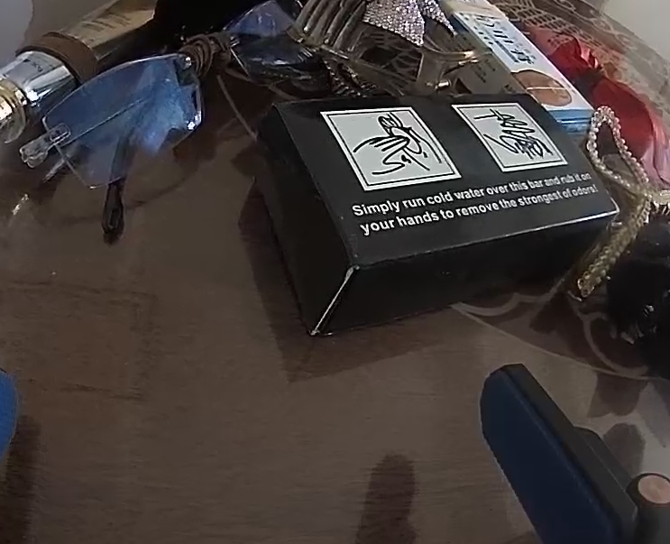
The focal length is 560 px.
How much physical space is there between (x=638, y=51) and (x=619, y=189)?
0.245m

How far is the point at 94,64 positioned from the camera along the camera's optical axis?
6.36 inches

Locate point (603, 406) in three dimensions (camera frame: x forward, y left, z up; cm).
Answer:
(16.4, -8.9, -4.5)

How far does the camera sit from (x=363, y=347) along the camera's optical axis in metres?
0.153

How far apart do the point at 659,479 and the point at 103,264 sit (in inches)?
5.54

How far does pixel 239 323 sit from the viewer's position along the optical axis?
146 millimetres

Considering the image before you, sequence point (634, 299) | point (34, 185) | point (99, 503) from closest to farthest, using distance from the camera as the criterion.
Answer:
1. point (99, 503)
2. point (34, 185)
3. point (634, 299)

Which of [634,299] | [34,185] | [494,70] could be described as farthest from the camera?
[494,70]

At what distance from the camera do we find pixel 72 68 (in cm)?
15.3

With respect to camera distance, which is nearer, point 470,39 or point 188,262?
point 188,262

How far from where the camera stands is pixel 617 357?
6.94 inches

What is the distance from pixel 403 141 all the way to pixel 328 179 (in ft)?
0.094

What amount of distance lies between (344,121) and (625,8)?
41.9 cm

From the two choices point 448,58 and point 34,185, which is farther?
point 448,58

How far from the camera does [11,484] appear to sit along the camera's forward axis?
0.344 feet

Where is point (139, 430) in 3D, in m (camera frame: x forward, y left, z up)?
(0.122, 0.045, -0.039)

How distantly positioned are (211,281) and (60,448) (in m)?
0.061

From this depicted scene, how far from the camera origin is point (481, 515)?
0.134 meters

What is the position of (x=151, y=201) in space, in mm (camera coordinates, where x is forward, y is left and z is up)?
(160, 55, 21)

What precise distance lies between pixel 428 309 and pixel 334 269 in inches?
1.72

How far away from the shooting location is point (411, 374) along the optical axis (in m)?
0.152

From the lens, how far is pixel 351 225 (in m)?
0.129
